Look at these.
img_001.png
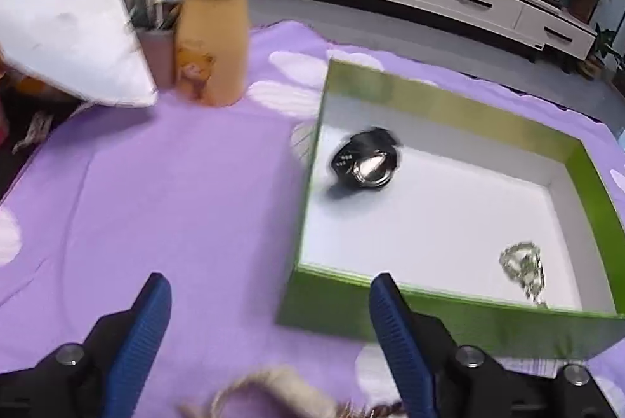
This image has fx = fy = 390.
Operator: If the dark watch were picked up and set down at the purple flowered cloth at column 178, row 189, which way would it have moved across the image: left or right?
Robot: left
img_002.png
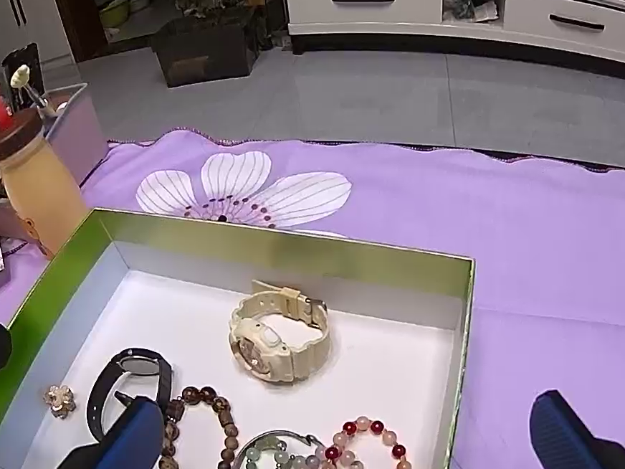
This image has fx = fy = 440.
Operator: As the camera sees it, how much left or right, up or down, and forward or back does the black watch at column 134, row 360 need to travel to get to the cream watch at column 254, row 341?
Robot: right by 86 millimeters, up by 18 millimeters, back by 12 millimeters
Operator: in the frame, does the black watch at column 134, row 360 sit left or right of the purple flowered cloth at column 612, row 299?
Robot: left
